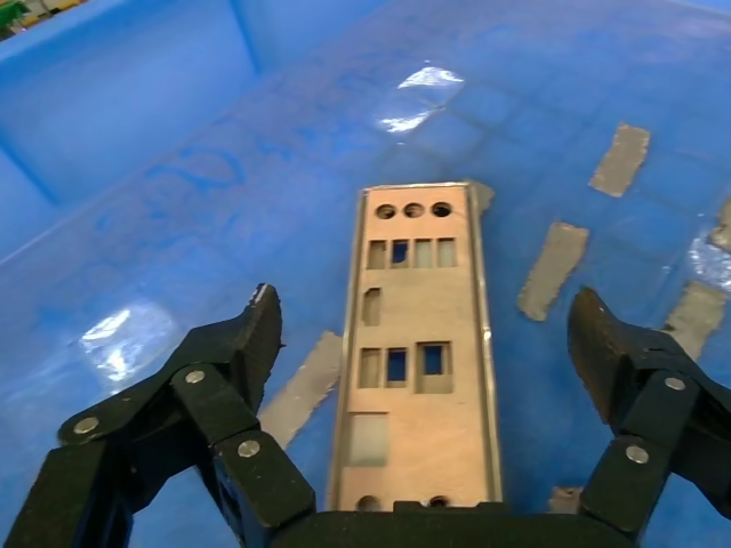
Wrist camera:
depth of the spot at pixel (587,142) (meters) ... 0.22
farther from viewpoint the spot at pixel (270,22) vs the spot at pixel (229,211) ... spot at pixel (270,22)
camera range to the spot at pixel (295,428) (meters) ... 0.16
larger camera distance the spot at pixel (190,90) or the spot at pixel (231,336) ... spot at pixel (190,90)
